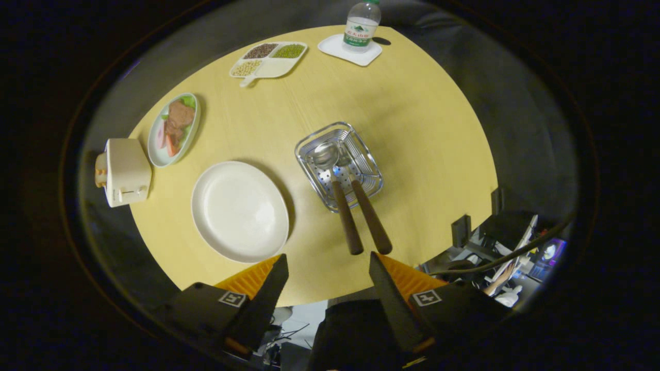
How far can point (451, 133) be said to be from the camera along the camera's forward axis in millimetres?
292

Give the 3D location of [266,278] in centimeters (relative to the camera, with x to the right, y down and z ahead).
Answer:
(-4.7, 6.9, 9.7)

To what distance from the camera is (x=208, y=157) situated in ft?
0.908

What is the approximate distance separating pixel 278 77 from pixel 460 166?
46.3 cm

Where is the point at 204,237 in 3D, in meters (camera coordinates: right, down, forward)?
(-0.268, 0.108, 0.266)

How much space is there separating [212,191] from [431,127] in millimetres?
475

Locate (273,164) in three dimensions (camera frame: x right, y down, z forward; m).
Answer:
(-0.108, -0.058, 0.285)

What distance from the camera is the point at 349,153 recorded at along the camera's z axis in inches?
10.67

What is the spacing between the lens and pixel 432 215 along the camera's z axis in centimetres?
30.5

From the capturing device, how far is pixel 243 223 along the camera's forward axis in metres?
0.286

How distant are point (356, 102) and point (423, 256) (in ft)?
1.308

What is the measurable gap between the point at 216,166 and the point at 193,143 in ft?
0.435

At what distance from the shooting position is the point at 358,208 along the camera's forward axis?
297 millimetres

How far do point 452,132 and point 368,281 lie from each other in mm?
425

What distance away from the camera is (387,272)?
0.341 feet

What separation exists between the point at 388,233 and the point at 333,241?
0.105 meters

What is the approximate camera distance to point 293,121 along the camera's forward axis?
0.280 m

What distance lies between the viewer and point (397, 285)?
86mm
